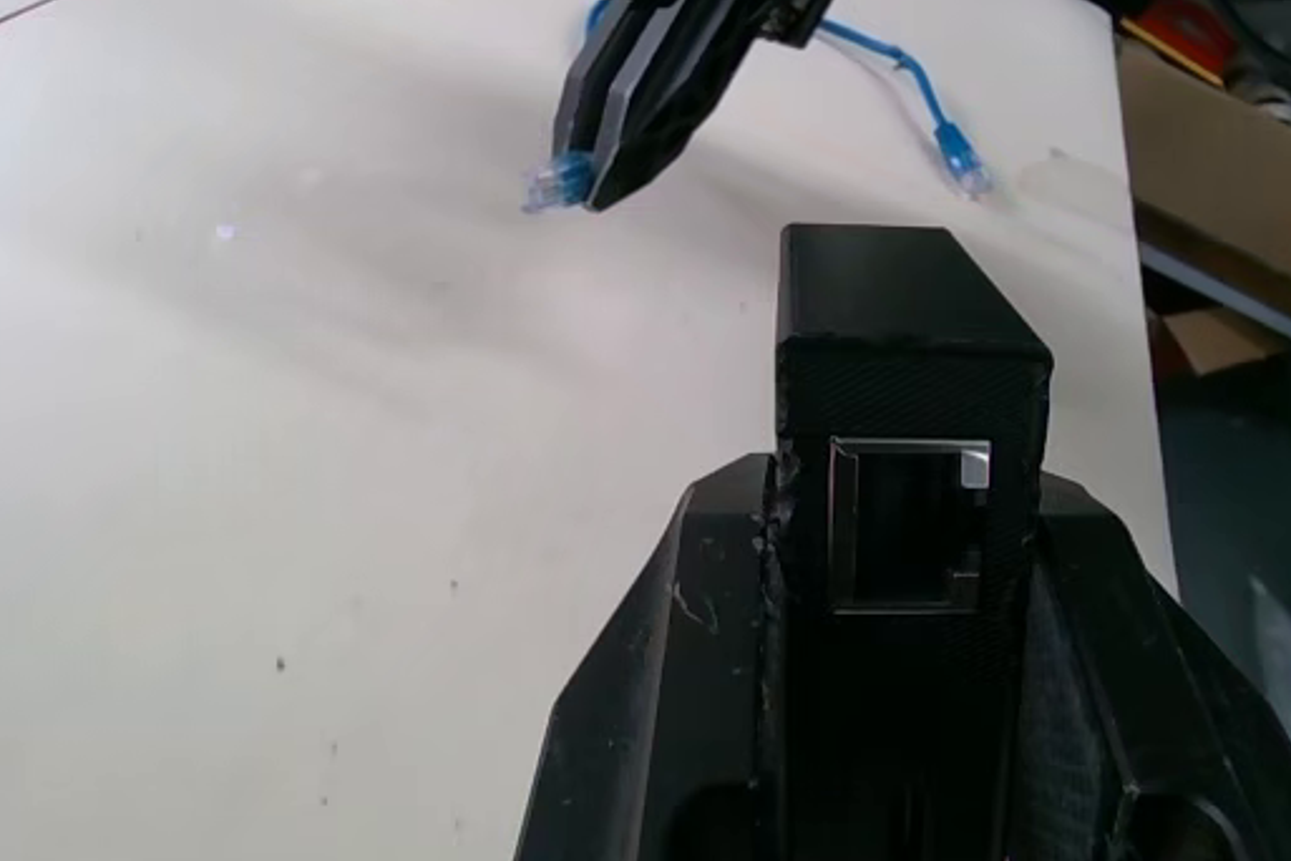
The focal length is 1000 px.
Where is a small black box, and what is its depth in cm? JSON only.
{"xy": [912, 376], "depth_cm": 7.4}
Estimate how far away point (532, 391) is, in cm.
26.3
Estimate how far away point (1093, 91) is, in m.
0.547
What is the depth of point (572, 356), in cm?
27.5
